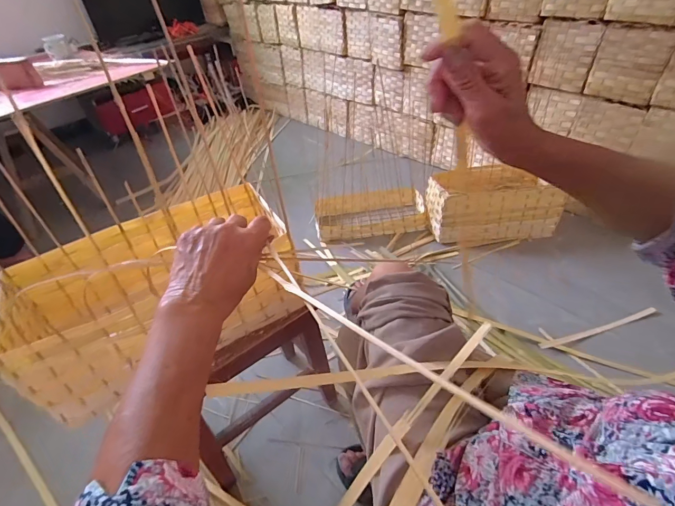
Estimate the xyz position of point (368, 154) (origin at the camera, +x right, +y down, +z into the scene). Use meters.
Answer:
(0.156, -0.507, 1.891)

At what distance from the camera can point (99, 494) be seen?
8.03 inches

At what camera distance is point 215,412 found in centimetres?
94.3

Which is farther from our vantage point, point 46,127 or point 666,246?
point 46,127

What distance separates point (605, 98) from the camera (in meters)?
1.190

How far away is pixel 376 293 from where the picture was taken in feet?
1.671

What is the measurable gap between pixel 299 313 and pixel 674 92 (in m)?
1.205

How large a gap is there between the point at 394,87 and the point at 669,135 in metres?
1.055

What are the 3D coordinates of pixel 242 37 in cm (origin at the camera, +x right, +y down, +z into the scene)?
(-61.3, -139.2, 236.6)

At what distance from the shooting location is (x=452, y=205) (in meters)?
1.267

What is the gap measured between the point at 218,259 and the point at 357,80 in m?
1.775

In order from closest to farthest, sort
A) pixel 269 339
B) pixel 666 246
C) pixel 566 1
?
pixel 666 246 < pixel 269 339 < pixel 566 1

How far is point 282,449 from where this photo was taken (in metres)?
0.871

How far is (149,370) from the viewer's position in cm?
26.7

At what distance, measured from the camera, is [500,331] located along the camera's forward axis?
1.043 m

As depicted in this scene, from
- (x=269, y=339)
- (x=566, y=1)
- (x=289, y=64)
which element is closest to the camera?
(x=269, y=339)

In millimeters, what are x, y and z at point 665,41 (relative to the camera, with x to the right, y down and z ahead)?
(897, -578, 1012)

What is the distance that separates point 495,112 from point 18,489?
127.2cm

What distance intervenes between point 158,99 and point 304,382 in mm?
2543

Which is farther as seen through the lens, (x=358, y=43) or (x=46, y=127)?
(x=46, y=127)

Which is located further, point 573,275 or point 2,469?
point 573,275

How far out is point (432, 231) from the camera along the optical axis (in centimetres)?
139.1

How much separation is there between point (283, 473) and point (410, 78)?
1.577m
